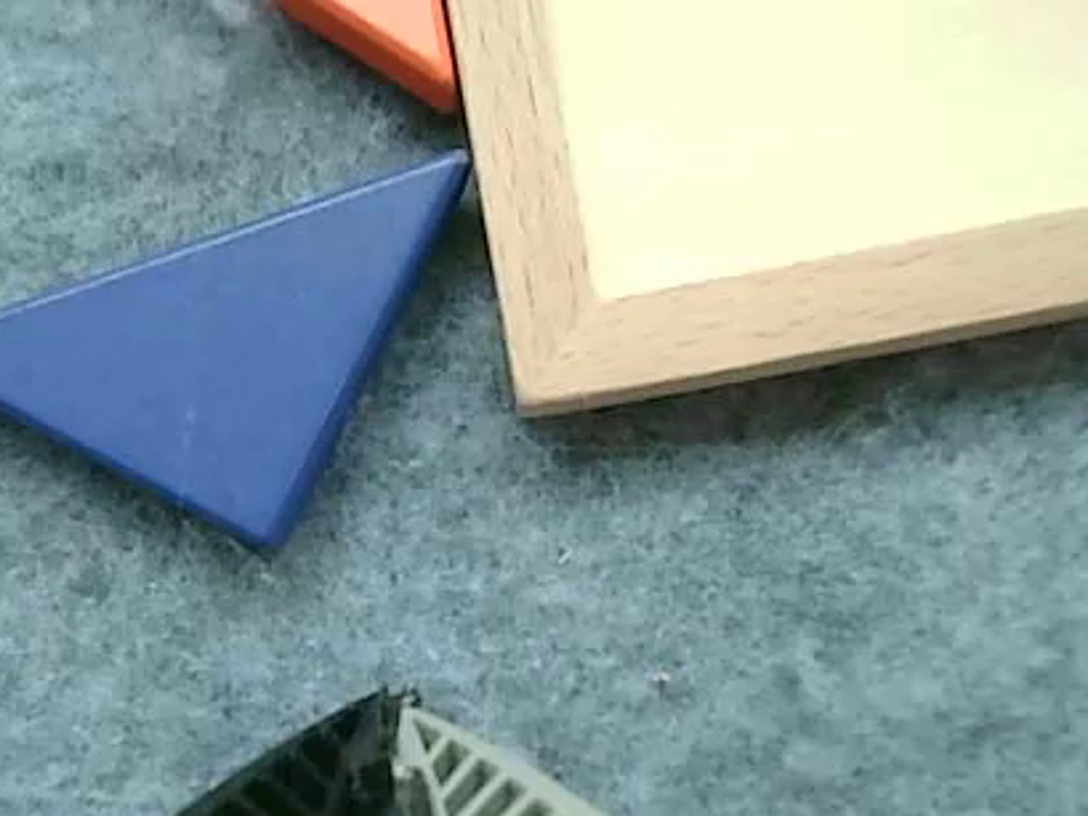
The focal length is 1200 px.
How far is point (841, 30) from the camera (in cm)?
13.1
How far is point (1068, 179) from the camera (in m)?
0.128
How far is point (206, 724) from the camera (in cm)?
13.6
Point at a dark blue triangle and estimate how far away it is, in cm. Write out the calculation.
Location: (219, 368)
Endpoints: (181, 247), (283, 541)
Apparent span = √((283 - 181)² + (541 - 247)²) = 311 px
True span ≈ 3.3 cm
Distance from the camera = focal length × true span / apparent span = 1200 × 3.3 / 311 = 12.7 cm
